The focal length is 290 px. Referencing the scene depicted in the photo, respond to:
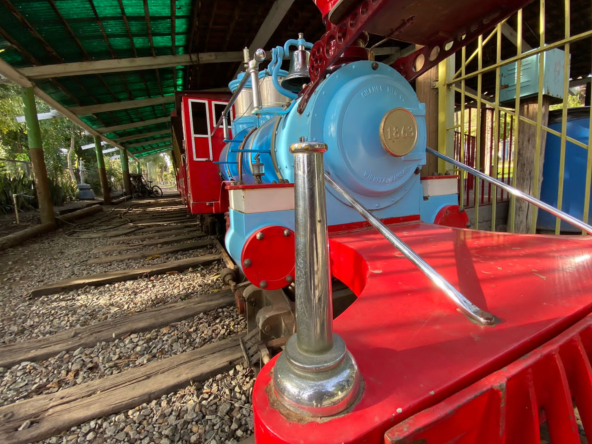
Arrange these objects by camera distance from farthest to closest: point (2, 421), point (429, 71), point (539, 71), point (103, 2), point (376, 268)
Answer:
point (103, 2) > point (429, 71) > point (539, 71) > point (2, 421) > point (376, 268)

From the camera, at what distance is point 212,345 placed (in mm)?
1957

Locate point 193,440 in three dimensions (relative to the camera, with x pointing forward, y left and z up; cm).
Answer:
(134, 46, -98)

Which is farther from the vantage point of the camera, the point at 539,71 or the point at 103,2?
the point at 103,2

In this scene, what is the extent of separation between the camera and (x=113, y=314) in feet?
8.41

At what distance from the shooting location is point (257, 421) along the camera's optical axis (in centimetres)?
57

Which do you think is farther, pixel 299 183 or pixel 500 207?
pixel 500 207

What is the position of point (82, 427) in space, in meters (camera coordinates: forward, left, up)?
(1.47, 1.03, -0.99)

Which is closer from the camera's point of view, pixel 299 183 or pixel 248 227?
pixel 299 183

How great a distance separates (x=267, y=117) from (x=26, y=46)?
6379 millimetres

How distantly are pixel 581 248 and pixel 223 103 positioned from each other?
4294mm

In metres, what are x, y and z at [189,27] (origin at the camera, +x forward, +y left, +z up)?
(6.19, 2.28, 4.18)

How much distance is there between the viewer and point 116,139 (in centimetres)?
1698

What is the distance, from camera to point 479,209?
3669 millimetres

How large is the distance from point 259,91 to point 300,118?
1.38 feet

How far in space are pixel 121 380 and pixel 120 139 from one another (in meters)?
18.7

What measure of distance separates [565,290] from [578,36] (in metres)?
2.23

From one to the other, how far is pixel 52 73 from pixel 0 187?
12.9 feet

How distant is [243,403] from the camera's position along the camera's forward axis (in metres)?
1.52

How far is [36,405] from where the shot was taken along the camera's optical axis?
5.19ft

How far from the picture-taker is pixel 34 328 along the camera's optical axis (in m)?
2.42

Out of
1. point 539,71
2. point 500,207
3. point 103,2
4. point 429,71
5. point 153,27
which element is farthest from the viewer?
point 153,27

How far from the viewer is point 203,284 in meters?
3.10
